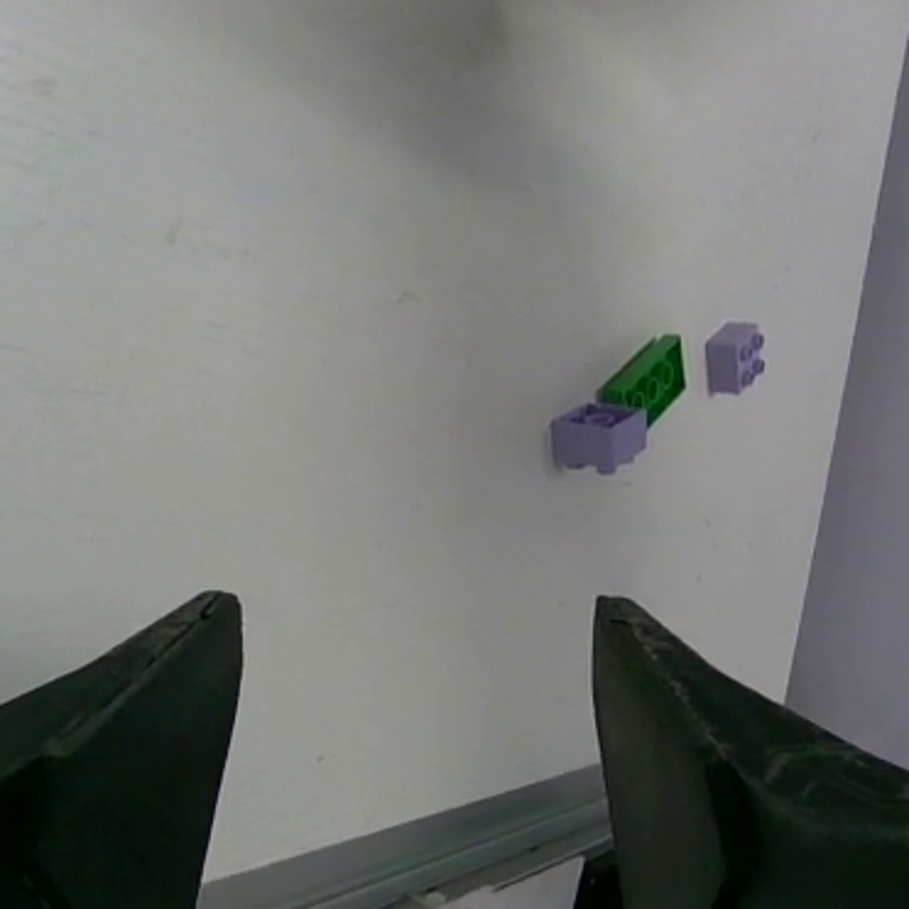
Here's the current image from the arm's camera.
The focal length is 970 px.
Where along the depth axis is the green brick at (643, 373), counting from the camera? Roughly is fine.
Along the camera's viewing axis, the green brick at (643, 373) is 47cm out.
How much farther forward along the approach axis is the lavender brick at (599, 437) than the fingertips? Roughly is fine.
The forward offset of the lavender brick at (599, 437) from the gripper's fingertips along the gripper's pointing direction is 21cm.
How big is the sideways gap from the hand to the lavender brick at (599, 437), and which way? Roughly is fine.
For the fingers to line up with the lavender brick at (599, 437), the hand should shift 7cm right.
what's the side-to-side gap from the fingers to the green brick at (643, 373)
Roughly is fine.
Measured left/right from the fingertips, the green brick at (643, 373) sits 10cm right.
